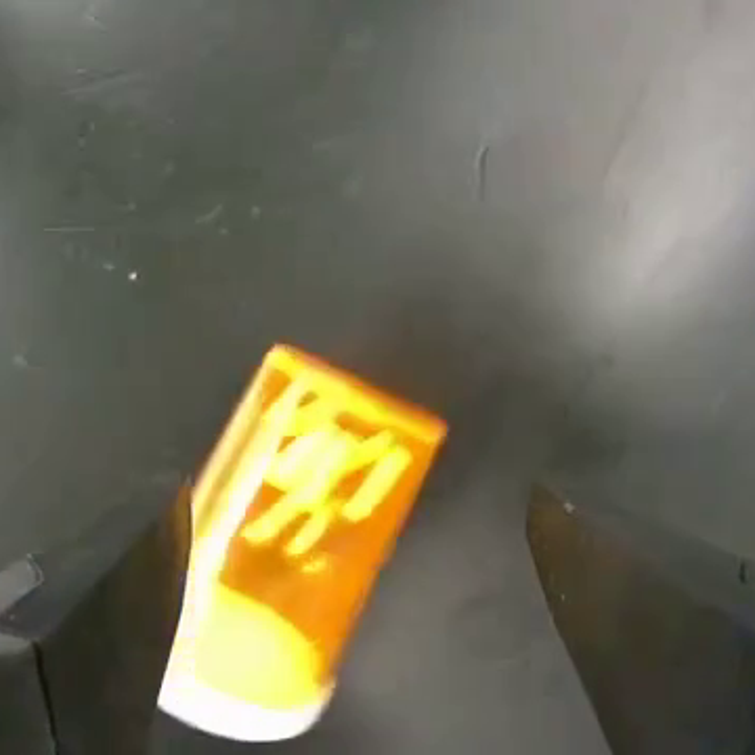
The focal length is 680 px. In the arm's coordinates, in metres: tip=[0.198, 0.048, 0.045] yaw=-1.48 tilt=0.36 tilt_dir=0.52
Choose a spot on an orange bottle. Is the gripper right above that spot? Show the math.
Orange bottle: pixel (326, 449)
Spot straight below the gripper: (367, 492)
Error right in the image ~ -0.007 m
Error up in the image ~ 0.008 m
Image right, in the arm's axes = (cos(yaw), sin(yaw)) = (cos(-1.48), sin(-1.48)) = (0.091, -0.996)
Image up, in the arm's axes = (-sin(yaw), cos(yaw)) = (0.996, 0.091)
Move = error right * image right + error up * image up = -0.007 * (0.091, -0.996) + 0.008 * (0.996, 0.091) = (0.007, 0.008) m
New position = tip + move = (0.198, 0.048) + (0.007, 0.008) = (0.205, 0.056) m
Distance to move = sqrt(0.007**2 + 0.008**2) = 0.011 m
Lined up (within 0.02 m)? 0.011 < 0.02, so yes
